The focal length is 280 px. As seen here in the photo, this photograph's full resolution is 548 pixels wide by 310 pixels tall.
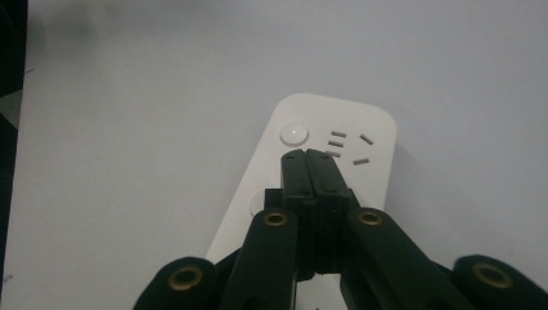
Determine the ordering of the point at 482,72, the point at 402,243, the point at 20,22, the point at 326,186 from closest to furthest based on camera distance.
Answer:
the point at 402,243, the point at 326,186, the point at 482,72, the point at 20,22

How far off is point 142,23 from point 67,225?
210 millimetres

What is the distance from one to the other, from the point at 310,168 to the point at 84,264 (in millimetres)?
146

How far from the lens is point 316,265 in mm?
79

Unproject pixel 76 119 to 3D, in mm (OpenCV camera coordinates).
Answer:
(-155, -28, 220)

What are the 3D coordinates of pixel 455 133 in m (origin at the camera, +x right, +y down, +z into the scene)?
(0.117, -0.014, 0.180)

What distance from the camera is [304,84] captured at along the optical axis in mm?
216

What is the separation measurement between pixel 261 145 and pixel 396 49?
0.500 feet

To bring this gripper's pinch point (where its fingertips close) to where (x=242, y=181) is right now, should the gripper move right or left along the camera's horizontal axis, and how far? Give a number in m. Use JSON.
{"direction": "left", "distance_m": 0.025}

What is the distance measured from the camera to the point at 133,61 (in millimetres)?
252

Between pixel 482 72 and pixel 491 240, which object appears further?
pixel 482 72

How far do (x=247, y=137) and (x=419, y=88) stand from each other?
0.425 ft

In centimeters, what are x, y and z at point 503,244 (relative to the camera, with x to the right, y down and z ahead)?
(11.7, 4.6, 14.2)

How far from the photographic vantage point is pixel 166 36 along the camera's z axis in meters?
0.268

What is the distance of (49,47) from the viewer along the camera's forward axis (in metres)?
0.278

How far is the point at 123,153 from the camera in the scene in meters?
0.197

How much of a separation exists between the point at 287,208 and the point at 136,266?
0.119m

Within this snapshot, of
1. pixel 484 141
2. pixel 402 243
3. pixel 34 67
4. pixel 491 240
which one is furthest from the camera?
pixel 34 67

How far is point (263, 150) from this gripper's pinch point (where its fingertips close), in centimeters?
4.4

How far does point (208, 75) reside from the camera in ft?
0.763

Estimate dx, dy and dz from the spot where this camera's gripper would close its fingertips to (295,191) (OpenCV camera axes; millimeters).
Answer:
(-3, 4, -32)

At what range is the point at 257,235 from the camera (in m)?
0.066

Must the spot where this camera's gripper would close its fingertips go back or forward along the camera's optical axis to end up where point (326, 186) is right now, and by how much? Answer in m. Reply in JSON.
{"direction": "back", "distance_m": 0.031}

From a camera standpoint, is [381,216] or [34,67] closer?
[381,216]

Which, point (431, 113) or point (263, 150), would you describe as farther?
point (431, 113)

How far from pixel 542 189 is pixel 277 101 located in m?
0.167

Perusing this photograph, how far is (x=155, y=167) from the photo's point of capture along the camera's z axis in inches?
7.42
